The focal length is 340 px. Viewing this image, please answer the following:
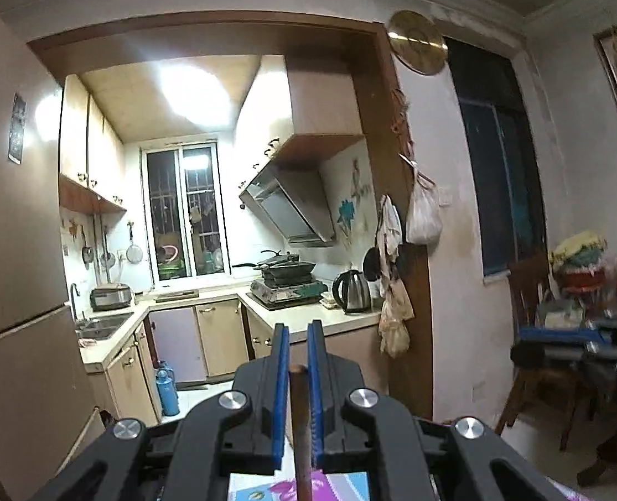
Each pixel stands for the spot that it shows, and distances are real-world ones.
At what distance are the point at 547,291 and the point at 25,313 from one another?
2.207 metres

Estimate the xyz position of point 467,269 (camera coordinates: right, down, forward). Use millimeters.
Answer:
(723, 83, 1424)

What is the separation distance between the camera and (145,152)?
2.969 meters

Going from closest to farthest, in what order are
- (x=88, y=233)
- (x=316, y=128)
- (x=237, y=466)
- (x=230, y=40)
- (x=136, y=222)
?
(x=237, y=466)
(x=230, y=40)
(x=316, y=128)
(x=88, y=233)
(x=136, y=222)

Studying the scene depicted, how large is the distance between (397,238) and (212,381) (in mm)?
2190

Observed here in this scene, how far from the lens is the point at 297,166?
2110 millimetres

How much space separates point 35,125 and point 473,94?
197.8 cm

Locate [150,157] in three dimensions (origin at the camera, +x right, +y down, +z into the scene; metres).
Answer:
(-1.550, -0.924, 3.015)

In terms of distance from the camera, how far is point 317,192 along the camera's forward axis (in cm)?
214.7

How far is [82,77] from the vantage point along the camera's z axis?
1.497 meters

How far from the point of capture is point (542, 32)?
5.066 ft

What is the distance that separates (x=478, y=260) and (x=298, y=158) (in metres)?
1.139

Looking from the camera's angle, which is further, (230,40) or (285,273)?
(285,273)

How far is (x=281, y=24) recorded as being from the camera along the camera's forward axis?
3.759ft

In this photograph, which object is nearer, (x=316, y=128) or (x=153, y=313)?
(x=316, y=128)

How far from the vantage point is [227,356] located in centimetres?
274.3

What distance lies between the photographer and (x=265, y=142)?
1910mm
